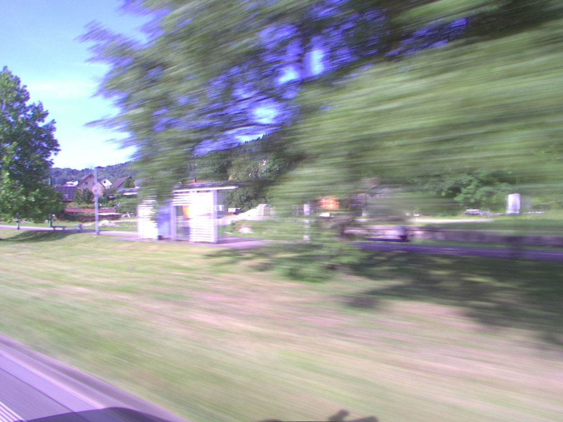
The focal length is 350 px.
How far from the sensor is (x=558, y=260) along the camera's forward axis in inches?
388

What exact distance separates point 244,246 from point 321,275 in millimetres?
7285

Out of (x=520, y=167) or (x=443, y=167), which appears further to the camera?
(x=443, y=167)

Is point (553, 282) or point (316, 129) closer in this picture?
point (316, 129)

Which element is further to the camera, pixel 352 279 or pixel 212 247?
pixel 212 247

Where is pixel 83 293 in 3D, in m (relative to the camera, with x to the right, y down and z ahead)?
(-3.86, 1.56, 7.01)

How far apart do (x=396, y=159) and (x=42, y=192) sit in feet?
98.7

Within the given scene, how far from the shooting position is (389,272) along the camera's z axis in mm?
9548

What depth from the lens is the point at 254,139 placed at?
10280mm

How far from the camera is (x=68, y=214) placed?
7533 cm

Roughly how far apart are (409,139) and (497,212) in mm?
810

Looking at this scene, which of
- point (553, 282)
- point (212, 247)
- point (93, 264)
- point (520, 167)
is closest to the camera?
point (520, 167)

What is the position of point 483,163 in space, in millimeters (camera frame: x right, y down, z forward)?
(1282, -291, 2117)

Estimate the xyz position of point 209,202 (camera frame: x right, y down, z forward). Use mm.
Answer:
(-3333, -379, 16524)

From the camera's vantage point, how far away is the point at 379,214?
48983 mm

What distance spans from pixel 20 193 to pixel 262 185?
72.3ft

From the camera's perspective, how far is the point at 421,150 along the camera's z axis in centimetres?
261

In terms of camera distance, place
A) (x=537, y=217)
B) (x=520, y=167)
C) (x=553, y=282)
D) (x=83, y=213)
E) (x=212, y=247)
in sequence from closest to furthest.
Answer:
(x=537, y=217) → (x=520, y=167) → (x=553, y=282) → (x=212, y=247) → (x=83, y=213)

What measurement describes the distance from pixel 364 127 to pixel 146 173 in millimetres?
5536

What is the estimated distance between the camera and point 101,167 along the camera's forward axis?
25.0 meters

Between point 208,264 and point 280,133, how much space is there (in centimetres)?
670

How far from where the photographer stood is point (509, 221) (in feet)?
6.90

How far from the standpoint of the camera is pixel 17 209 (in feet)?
80.3
